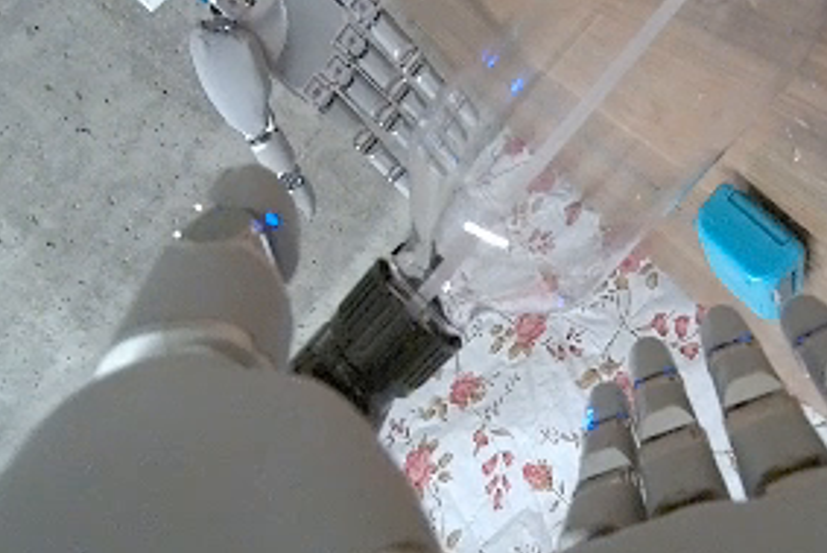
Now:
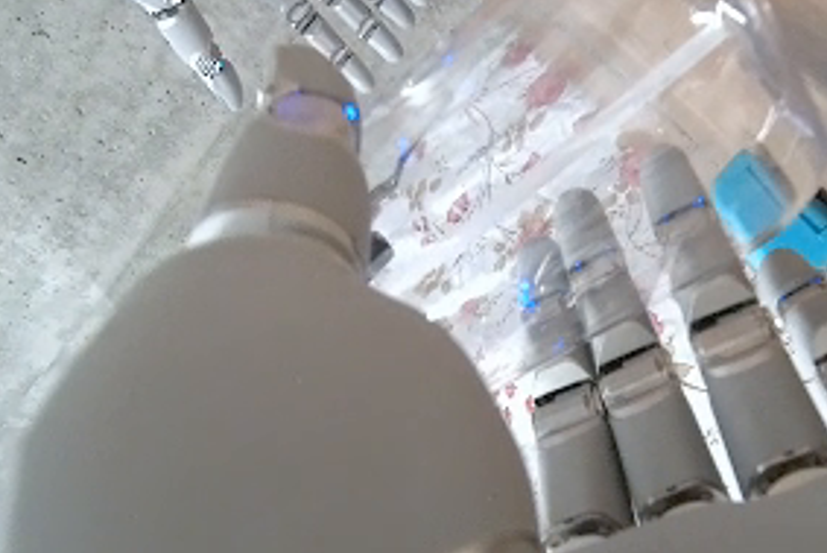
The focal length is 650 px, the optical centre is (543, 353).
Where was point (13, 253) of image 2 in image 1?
[31, 332]
